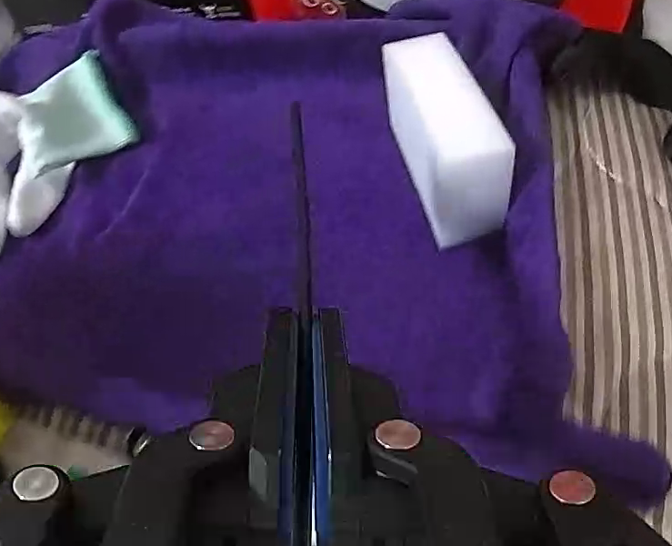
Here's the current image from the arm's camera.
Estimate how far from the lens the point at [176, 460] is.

7.6 centimeters.

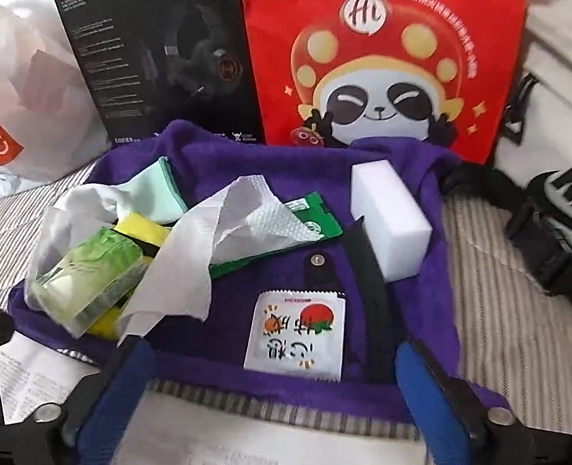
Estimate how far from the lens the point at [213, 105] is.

35.1 centimeters.

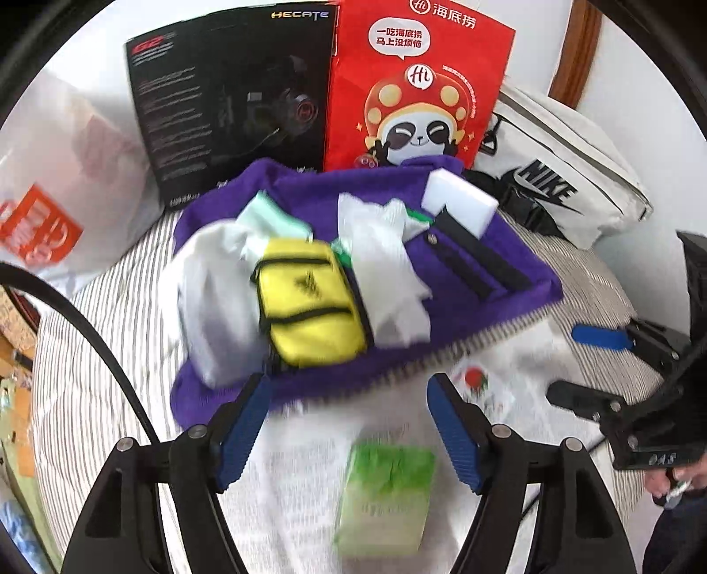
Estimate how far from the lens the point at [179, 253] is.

17.3 centimeters.

